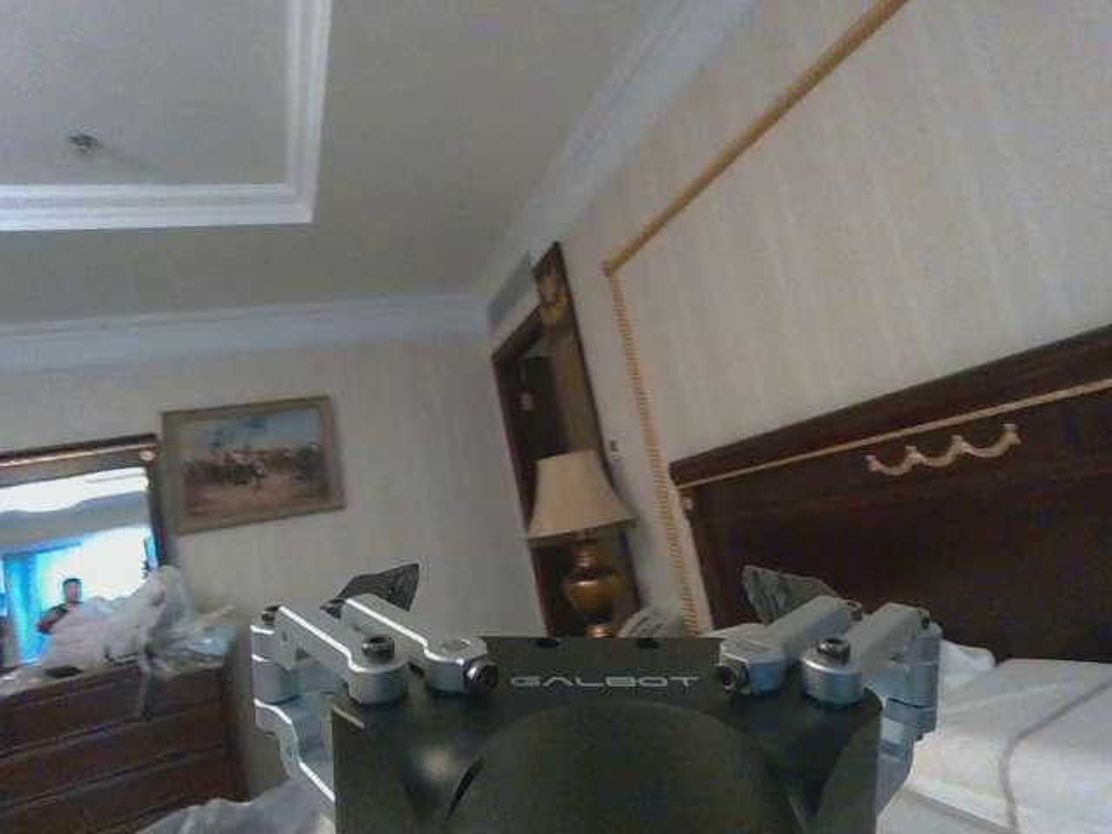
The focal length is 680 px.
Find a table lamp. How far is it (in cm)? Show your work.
Position in the image: (577, 523)
Endpoints: (541, 460), (621, 594)
Span in pixels = sqrt((621 - 541)**2 + (594 - 460)**2) = 156 px
Actual span ~ 59.7 cm
Depth = focal length * actual span / span in pixels = 680 * 59.7 / 156 = 260.2 cm
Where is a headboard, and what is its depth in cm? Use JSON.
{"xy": [904, 523], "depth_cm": 149.9}
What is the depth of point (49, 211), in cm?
246.6
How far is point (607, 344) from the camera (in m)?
2.738
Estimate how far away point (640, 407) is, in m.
2.556
